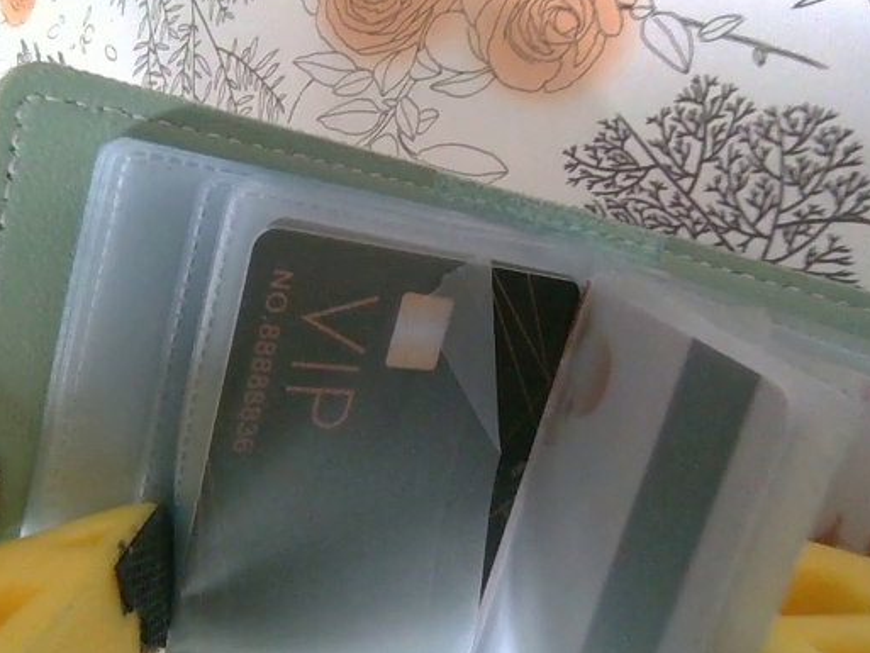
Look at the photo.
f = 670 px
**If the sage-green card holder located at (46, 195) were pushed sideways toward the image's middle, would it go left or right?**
right

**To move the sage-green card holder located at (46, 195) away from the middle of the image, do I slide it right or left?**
left

